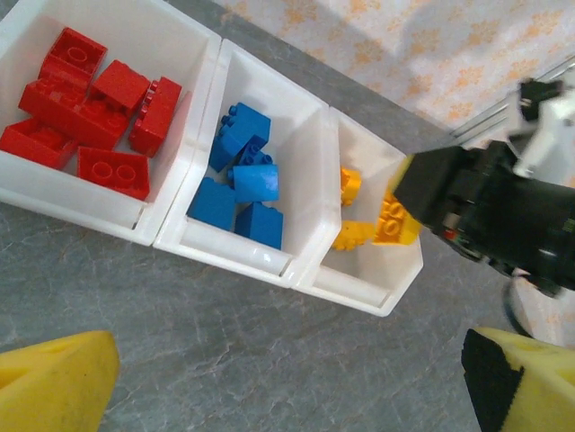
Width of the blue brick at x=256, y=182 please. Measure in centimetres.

Approximately 3.9 cm.

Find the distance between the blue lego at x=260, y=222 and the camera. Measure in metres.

Approximately 0.301 m.

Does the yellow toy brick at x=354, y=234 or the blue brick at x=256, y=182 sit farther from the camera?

The yellow toy brick.

